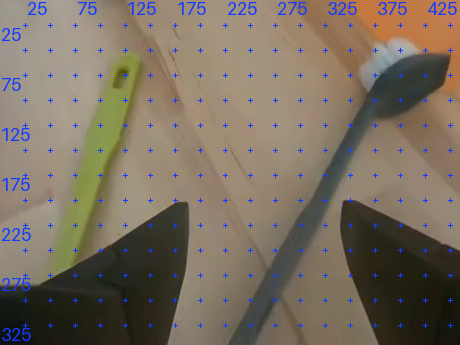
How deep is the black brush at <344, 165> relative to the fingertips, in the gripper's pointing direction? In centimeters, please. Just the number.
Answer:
9.0
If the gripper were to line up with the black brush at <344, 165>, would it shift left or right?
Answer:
right
